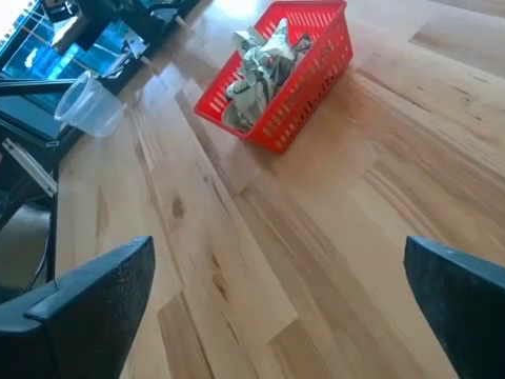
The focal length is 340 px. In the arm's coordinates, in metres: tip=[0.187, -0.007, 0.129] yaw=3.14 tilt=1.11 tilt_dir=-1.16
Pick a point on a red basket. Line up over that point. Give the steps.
Red basket: at (315, 17)
Going straight down, the gripper lands at: (418, 329)
Gap right in the picture: about -0.005 m
Gap up in the picture: about 0.282 m
Picture right, in the arm's axes = (cos(yaw), sin(yaw)) = (cos(3.14), sin(3.14)) = (-1.000, 0.002)
Picture up, in the arm's axes = (-sin(yaw), cos(yaw)) = (-0.002, -1.000)
Move = gap right * picture right + gap up * picture up = -0.005 * (-1.000, 0.002) + 0.282 * (-0.002, -1.000) = (0.004, -0.282) m
New position = tip + move = (0.187, -0.007) + (0.004, -0.282) = (0.191, -0.289) m
Length of the move = sqrt(0.004^2 + (-0.282)^2) = 0.282 m
Lined up to begin with (within 0.02 m)? 0.282 >= 0.02, so no
